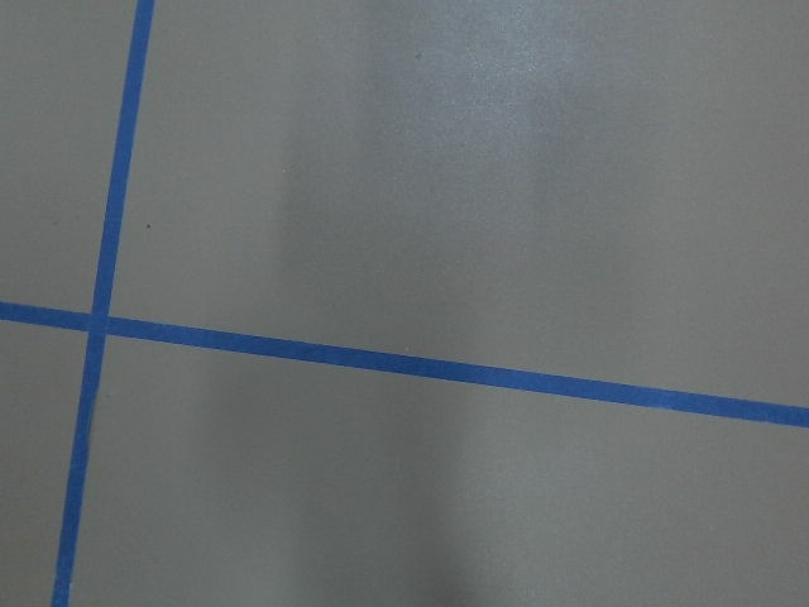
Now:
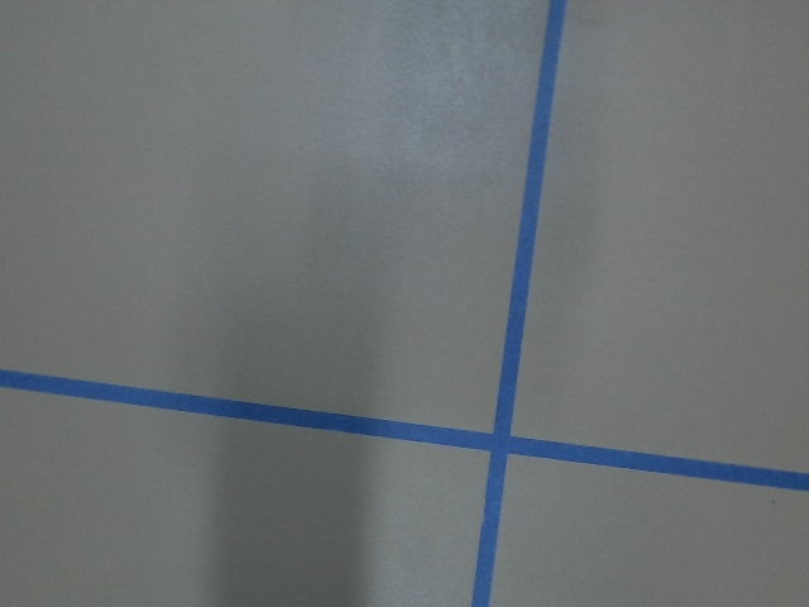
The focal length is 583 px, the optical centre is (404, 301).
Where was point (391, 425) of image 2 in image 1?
[719, 402]
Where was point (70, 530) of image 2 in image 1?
[361, 512]
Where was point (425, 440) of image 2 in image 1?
[758, 419]
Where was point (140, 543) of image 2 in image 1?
[439, 527]
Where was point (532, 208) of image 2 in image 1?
out of view
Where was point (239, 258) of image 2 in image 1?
[541, 215]
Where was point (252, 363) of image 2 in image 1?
[558, 332]
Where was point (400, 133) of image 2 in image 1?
[725, 69]
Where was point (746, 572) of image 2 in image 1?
out of view
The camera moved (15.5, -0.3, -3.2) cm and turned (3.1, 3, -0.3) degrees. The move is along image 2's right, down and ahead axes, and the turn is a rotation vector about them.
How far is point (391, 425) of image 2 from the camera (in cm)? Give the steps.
Match in image 1: (719, 402)
Lens distortion: small
Corrected for the turn = (719, 402) rotated by (-3.1, -3, 0.3) degrees = (683, 433)
Parallax in x = 683 - 391 = 292 px
Pixels from centre = 683 - 404 = 279 px
Depth = (focal length · move right - pixels from centre · move ahead) / parallax = (583 · 15.5 - 279 · (-3.2)) / 292 = (9036.5 - (-892.8)) / 292 = 9929.3 / 292 = 34.0 cm
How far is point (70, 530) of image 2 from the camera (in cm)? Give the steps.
Match in image 1: (361, 512)
Lens distortion: small
Corrected for the turn = (361, 512) rotated by (-3.1, -3, 0.3) degrees = (328, 549)
Parallax in x = 328 - 70 = 258 px
Pixels from centre = 328 - 404 = -76 px
Depth = (focal length · move right - pixels from centre · move ahead) / parallax = (583 · 15.5 - (-76) · (-3.2)) / 258 = (9036.5 - 243.2) / 258 = 8793.3 / 258 = 34.1 cm
